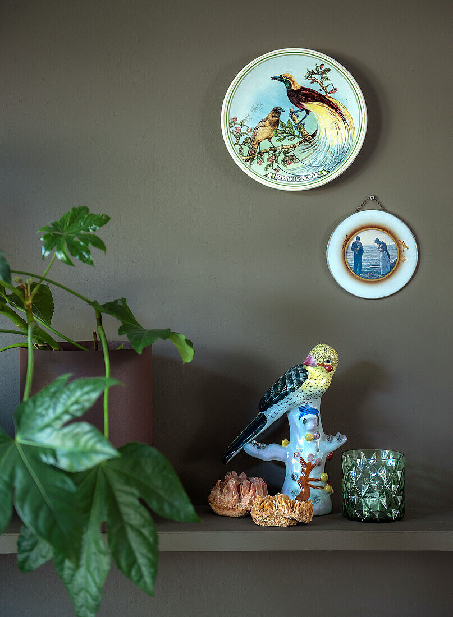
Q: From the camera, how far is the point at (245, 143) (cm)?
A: 118.9
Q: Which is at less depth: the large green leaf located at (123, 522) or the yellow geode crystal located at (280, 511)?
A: large green leaf
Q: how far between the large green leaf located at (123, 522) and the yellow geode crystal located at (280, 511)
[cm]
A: 29.0
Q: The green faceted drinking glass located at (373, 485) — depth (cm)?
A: 107.3
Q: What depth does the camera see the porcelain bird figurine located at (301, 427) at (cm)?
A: 110.6
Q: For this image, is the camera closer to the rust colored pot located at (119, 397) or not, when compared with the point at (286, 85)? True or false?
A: true
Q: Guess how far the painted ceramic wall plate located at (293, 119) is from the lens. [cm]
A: 119.4
